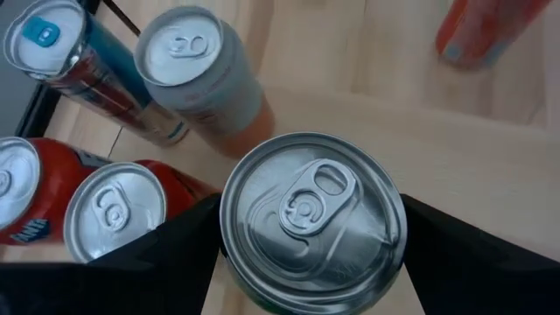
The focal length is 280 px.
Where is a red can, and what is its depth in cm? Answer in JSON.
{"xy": [45, 167], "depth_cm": 15.4}
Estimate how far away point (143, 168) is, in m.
0.14
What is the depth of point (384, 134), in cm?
25.3
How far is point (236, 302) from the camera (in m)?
0.26
